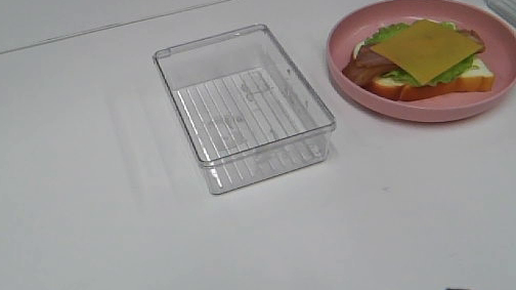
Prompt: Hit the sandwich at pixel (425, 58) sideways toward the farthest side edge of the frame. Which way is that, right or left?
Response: left

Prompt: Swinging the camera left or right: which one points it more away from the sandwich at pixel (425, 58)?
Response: left

